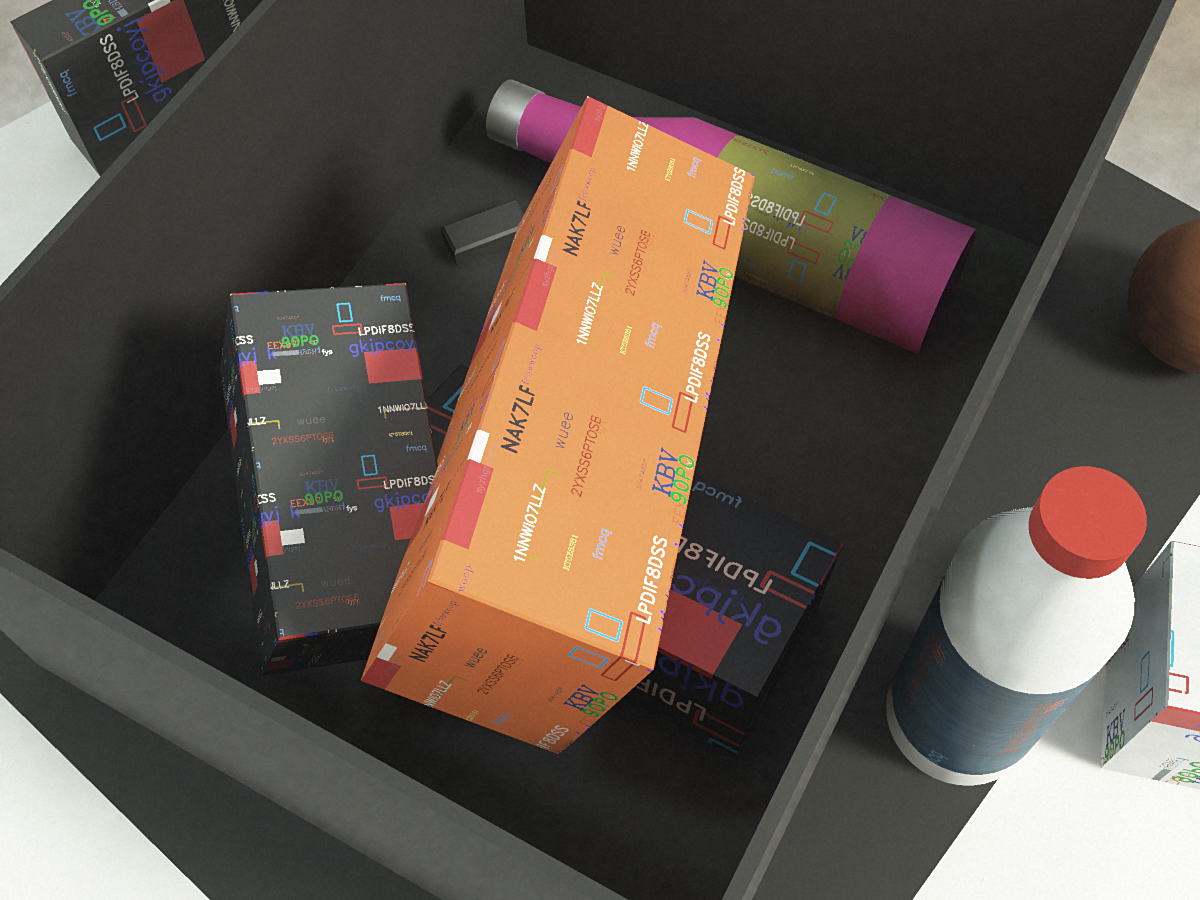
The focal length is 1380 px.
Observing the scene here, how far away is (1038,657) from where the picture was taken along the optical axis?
1.395ft

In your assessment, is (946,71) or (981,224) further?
(981,224)

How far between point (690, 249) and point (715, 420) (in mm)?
156

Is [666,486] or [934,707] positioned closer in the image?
[666,486]

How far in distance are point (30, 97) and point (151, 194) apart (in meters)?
1.543

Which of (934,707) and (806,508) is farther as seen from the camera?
(806,508)

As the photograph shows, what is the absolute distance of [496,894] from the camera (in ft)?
1.431

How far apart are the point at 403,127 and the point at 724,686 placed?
1.028ft

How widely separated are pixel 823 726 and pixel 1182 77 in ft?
5.693

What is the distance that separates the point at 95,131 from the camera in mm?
673

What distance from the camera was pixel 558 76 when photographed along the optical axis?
2.362 ft

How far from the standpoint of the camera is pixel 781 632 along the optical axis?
511mm

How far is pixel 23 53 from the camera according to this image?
1903 mm

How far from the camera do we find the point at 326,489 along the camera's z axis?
45.6 cm

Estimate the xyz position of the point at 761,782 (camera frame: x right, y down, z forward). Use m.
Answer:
(0.063, 0.130, 0.538)

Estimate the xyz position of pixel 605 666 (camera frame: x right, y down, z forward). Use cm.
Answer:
(0.2, 6.1, 39.0)

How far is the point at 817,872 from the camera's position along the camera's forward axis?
0.524m
